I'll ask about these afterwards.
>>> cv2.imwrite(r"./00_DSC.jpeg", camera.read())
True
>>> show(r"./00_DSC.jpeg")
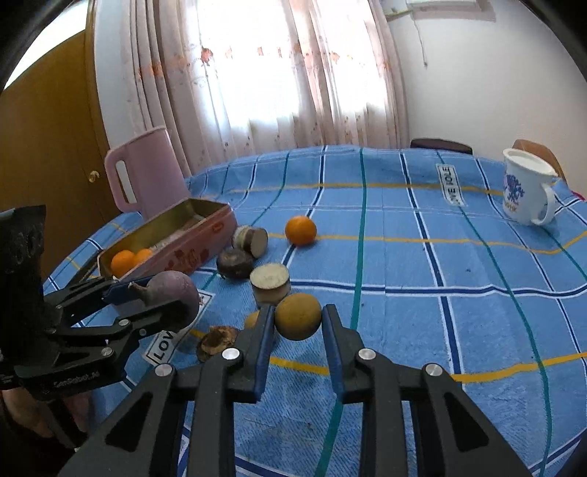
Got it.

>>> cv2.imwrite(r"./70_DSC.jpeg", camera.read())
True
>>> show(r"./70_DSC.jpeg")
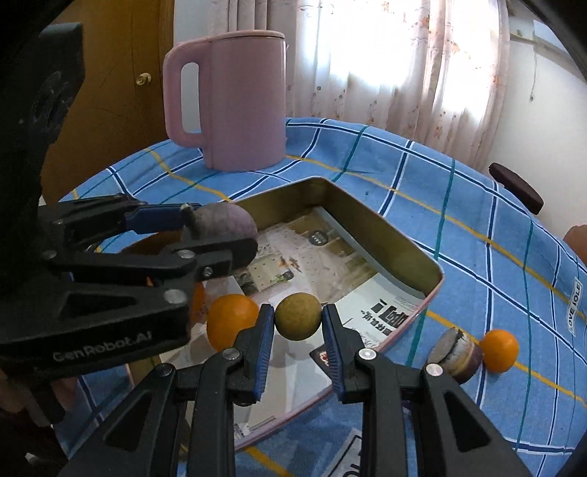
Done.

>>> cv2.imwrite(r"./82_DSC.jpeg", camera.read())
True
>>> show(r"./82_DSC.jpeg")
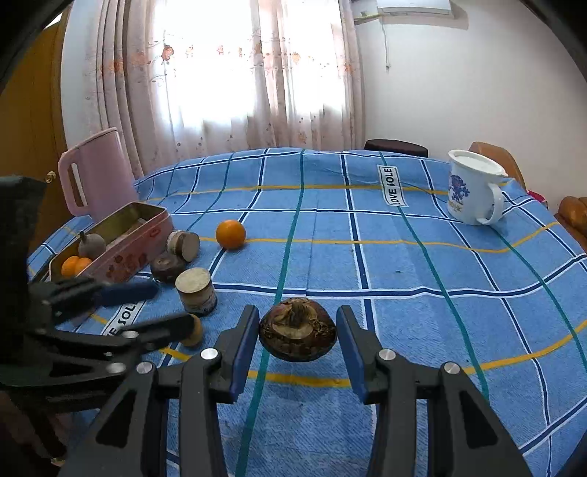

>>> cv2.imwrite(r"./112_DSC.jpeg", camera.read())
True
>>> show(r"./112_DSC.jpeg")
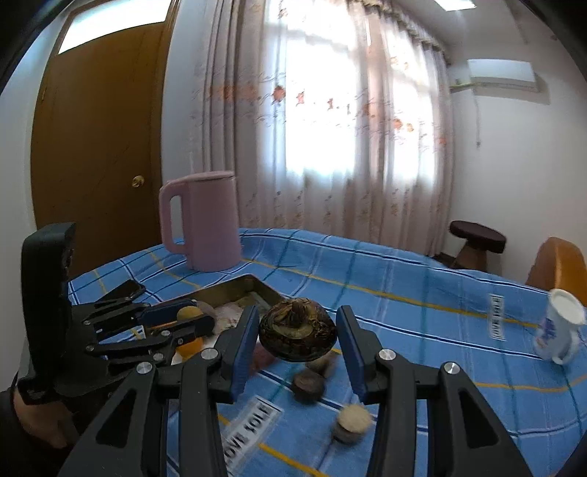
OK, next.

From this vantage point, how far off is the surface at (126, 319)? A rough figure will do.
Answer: About 15 cm.
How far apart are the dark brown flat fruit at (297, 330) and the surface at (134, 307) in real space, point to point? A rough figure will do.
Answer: About 15 cm.
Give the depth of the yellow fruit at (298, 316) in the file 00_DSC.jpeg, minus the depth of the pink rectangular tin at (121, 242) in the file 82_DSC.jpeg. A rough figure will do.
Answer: -9 cm.
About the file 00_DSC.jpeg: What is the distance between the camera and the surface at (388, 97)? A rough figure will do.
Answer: About 164 cm.
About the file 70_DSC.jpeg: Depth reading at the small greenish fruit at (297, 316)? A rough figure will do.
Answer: About 11 cm.
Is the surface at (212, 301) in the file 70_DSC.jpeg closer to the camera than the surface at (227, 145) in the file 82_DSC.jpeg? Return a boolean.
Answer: True
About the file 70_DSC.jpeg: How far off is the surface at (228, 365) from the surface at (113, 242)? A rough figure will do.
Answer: About 23 cm.
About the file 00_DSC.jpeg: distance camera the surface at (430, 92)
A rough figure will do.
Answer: About 157 cm.
